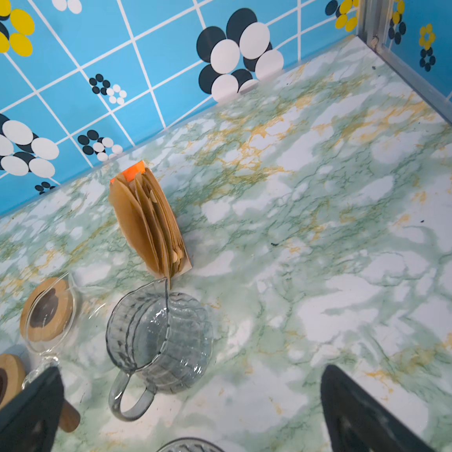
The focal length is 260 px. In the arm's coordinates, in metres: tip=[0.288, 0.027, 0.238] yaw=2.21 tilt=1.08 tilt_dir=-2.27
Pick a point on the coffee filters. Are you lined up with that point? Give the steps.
Coffee filters: pixel (147, 220)
Going straight down, the gripper lands at: (274, 397)
Gap right in the image ≈ -0.122 m
Gap up in the image ≈ 0.191 m
Image right, in the arm's axes = (cos(yaw), sin(yaw)) = (cos(2.21), sin(2.21)) = (-0.597, 0.803)
Image up, in the arm's axes = (-sin(yaw), cos(yaw)) = (-0.803, -0.597)
Move = gap right × image right + gap up × image up = -0.122 × (-0.597, 0.803) + 0.191 × (-0.803, -0.597) = (-0.081, -0.212) m
Goal = tip + move = (0.288, 0.027) + (-0.081, -0.212) = (0.207, -0.185) m
Distance to move = √((-0.081)² + (-0.212)²) = 0.227 m
Lined up (within 0.02 m)? 0.227 ≥ 0.02, so no
